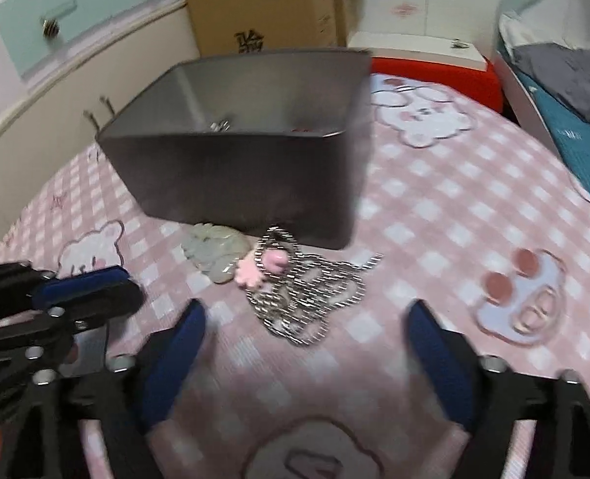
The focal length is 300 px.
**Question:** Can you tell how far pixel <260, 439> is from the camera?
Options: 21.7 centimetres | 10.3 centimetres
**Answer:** 10.3 centimetres

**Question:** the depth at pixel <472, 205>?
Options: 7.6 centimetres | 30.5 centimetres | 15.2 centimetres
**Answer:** 15.2 centimetres

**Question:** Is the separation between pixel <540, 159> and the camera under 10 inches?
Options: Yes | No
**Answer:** Yes

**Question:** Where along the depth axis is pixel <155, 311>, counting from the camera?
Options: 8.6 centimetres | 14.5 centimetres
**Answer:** 14.5 centimetres

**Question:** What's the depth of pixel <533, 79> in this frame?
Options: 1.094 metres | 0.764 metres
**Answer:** 0.764 metres

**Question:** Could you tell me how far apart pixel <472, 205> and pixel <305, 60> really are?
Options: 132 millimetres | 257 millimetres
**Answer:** 132 millimetres

